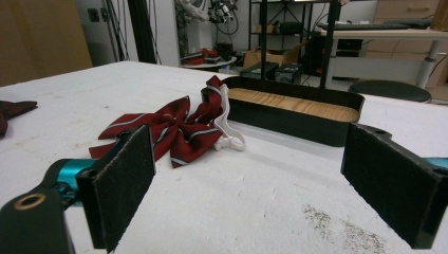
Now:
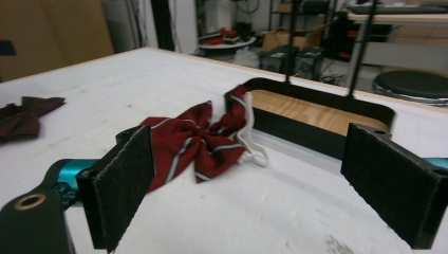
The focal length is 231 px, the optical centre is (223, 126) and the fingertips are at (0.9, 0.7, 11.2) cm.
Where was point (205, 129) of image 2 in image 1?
[182, 120]
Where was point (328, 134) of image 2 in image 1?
[303, 119]
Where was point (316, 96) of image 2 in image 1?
[291, 91]
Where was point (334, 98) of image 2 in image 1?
[308, 91]
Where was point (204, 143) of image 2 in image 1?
[181, 132]
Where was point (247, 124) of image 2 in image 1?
[224, 112]
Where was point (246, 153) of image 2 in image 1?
[223, 138]
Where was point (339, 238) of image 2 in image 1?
[316, 206]
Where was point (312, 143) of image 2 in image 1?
[288, 129]
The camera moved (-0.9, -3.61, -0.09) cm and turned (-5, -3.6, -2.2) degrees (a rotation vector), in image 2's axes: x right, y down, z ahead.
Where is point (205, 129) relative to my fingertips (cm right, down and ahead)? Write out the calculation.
Same point in image 1: (182, 120)
Lens distortion: small
With the camera's turn undone = (182, 120) rotated by (5, 3.6, 2.2) degrees = (197, 99)
Disparity in y = 99 - 129 = -30 px
Pixels from centre = 99 - 126 = -27 px
Depth = (focal length * move down - pixels from centre * move ahead) / disparity = (231 * (-3.61) - (-27) * (-0.09)) / (-30) = (-833.91 - 2.43) / (-30) = -836.34 / (-30) = 27.9 cm
Right of the camera = (x - centre x) * depth / focal length = (205 - 223) * 27.9 / 231 = -2.2 cm
Down from the camera = (y - centre y) * depth / focal length = (129 - 126) * 27.9 / 231 = 0.4 cm
From the fingertips = (right, down, depth) - fingertips = (-2.2, 0.4, 27.9) - (0.9, 0.7, 11.2) = (-3.1, -0.3, 16.7) cm
Would closing now pinch that exact spot? no
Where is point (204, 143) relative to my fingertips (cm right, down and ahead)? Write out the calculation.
Same point in image 1: (181, 132)
Lens distortion: small
With the camera's turn undone = (181, 132) rotated by (5, 3.6, 2.2) degrees = (196, 111)
Disparity in y = 111 - 143 = -32 px
Pixels from centre = 111 - 126 = -15 px
Depth = (focal length * move down - pixels from centre * move ahead) / disparity = (231 * (-3.61) - (-15) * (-0.09)) / (-32) = (-833.91 - 1.35) / (-32) = -835.26 / (-32) = 26.1 cm
Right of the camera = (x - centre x) * depth / focal length = (204 - 223) * 26.1 / 231 = -2.1 cm
Down from the camera = (y - centre y) * depth / focal length = (143 - 126) * 26.1 / 231 = 1.9 cm
From the fingertips = (right, down, depth) - fingertips = (-2.1, 1.9, 26.1) - (0.9, 0.7, 11.2) = (-3.0, 1.2, 14.9) cm
Would closing now pinch that exact spot? no
